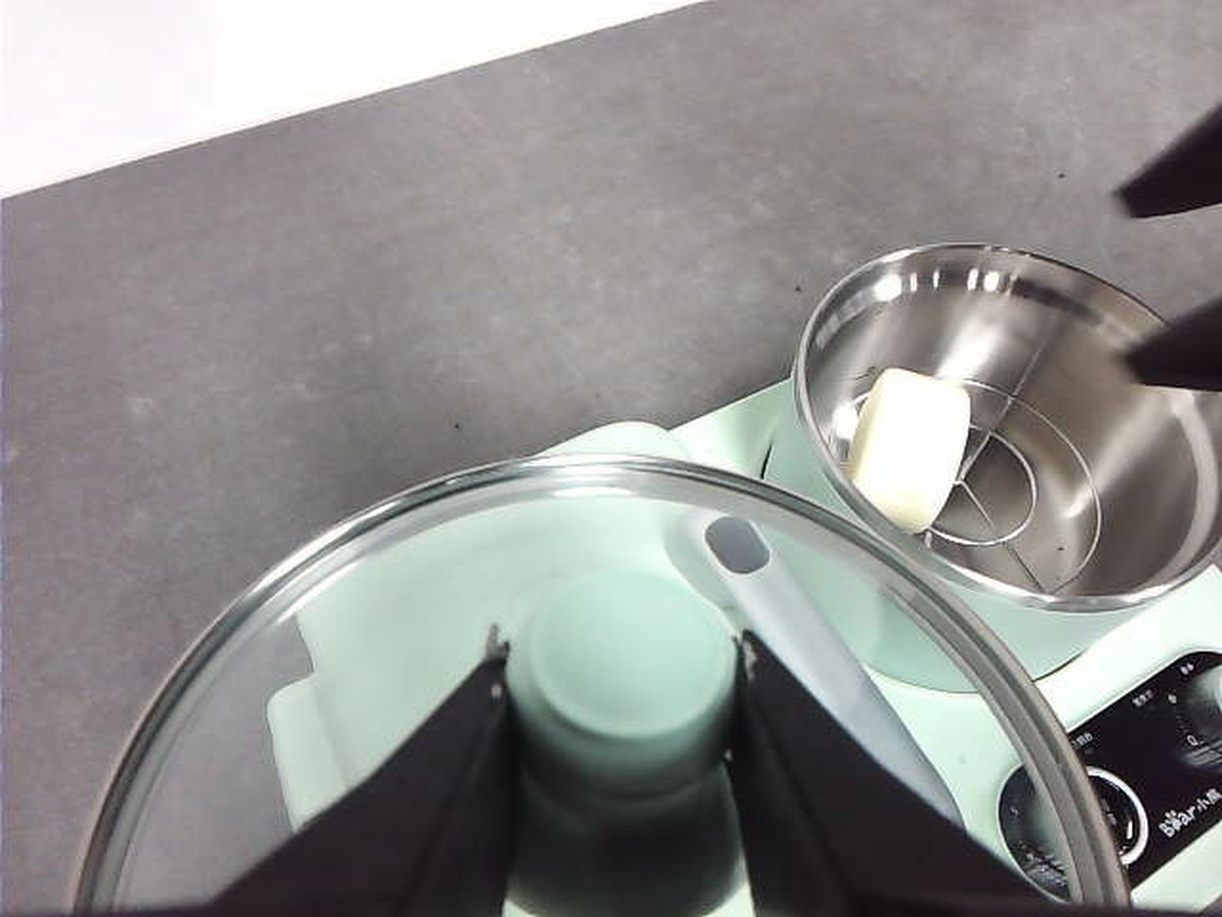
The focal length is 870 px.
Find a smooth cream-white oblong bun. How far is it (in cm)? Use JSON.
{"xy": [909, 447], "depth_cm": 32.7}
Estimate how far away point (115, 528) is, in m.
0.418
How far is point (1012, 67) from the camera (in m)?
0.670
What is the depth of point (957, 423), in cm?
33.3
